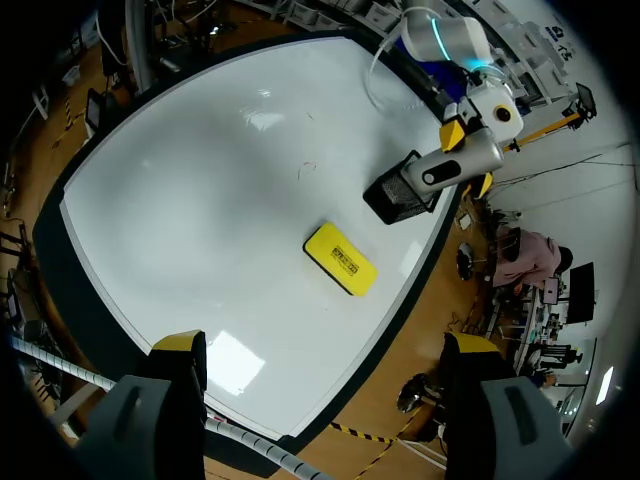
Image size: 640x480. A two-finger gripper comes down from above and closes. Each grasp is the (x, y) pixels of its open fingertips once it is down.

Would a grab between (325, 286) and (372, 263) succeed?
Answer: Yes

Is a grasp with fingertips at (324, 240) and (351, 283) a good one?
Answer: No

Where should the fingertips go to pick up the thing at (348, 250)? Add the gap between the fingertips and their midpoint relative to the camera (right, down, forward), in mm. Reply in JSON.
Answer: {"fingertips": [[309, 276], [343, 229]], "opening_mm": 88, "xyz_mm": [3, 10, 298]}

